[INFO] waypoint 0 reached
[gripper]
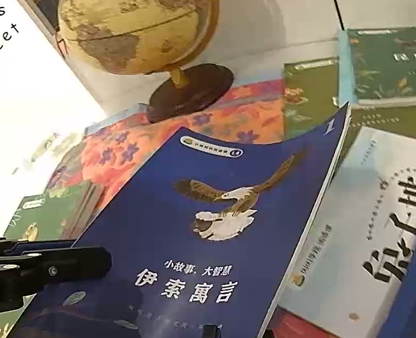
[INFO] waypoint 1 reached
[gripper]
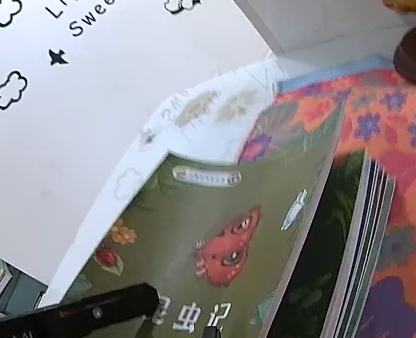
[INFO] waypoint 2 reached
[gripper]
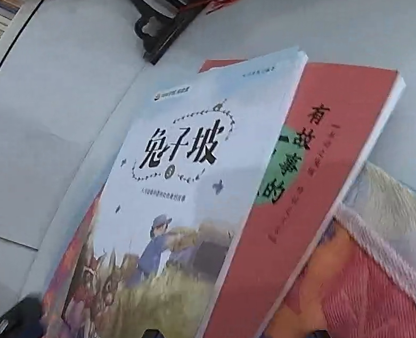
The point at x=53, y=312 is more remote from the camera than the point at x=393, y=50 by 12.0 cm.
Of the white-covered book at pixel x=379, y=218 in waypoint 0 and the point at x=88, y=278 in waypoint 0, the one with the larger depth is the white-covered book at pixel x=379, y=218 in waypoint 0.
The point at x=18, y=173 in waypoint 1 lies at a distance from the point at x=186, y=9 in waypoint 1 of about 137.1 cm.
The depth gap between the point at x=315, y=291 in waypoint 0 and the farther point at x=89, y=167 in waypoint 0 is 26.1 cm.
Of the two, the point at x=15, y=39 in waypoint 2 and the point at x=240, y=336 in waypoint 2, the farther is the point at x=15, y=39 in waypoint 2.
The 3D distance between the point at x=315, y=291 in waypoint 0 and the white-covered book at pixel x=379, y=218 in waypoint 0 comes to 6.9 cm.
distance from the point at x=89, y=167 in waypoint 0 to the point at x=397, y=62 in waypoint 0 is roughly 41.8 cm
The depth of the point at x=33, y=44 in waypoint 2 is 34.0 cm.
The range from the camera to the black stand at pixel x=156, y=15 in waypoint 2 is 37.3 cm.
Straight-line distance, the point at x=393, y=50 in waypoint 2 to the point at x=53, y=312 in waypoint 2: 35.9 cm.
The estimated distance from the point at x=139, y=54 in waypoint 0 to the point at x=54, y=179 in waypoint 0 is 25.6 cm.
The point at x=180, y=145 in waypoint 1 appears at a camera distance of 48.7 cm.
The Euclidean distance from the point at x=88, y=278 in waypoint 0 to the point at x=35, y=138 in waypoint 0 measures 76.4 cm.
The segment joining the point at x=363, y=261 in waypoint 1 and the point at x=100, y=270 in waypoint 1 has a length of 15.7 cm.
